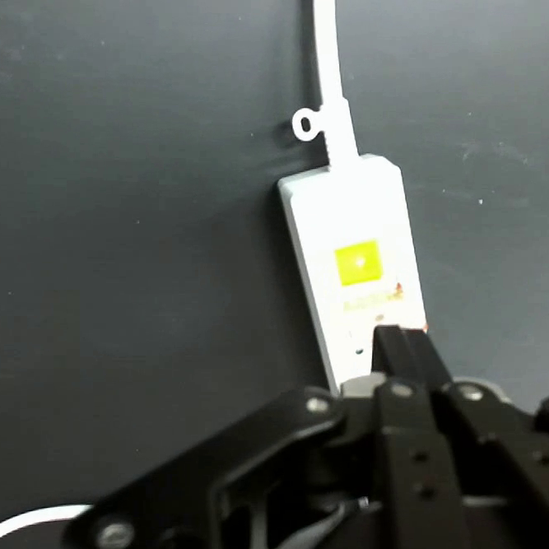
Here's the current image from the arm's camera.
(1) What's the camera's distance to the power button seen at (359, 262)?
Solution: 27.2 cm
(2) Can you estimate how wide the power button seen at (359, 262) actually is?
Solution: 2.0 cm
